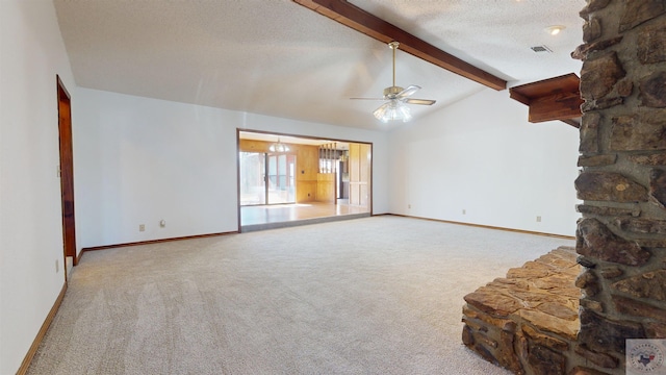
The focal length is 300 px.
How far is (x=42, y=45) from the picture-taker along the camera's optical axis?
8.16ft

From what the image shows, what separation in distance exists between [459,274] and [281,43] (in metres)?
3.65

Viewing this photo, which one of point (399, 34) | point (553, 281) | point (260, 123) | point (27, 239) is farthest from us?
point (260, 123)

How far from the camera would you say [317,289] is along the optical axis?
302 cm

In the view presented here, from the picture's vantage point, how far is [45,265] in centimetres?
231

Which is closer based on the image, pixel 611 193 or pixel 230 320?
pixel 611 193

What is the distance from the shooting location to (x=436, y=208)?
7.48 m

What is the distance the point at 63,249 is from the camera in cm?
303

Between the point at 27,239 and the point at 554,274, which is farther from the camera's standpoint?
the point at 554,274

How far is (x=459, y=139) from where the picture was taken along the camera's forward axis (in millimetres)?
6969

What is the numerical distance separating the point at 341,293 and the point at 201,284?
1.48 m

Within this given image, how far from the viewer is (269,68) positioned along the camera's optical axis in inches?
180

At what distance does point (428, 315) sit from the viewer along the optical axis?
2467 mm

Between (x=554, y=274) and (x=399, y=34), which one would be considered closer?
(x=554, y=274)

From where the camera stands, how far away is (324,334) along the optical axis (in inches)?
84.9

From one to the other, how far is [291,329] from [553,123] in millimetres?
5879

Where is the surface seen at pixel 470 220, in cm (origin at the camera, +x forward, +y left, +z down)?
(682, -316, 75)

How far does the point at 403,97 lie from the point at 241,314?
3.22 metres

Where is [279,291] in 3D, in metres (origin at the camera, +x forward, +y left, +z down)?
(2.97, 0.53, 1.03)

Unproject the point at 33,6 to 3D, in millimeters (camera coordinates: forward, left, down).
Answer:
(2285, 2297, -1386)

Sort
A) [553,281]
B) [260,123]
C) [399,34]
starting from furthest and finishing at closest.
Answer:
[260,123] > [399,34] > [553,281]

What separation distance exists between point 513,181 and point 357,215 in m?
3.70

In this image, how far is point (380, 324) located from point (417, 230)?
162 inches
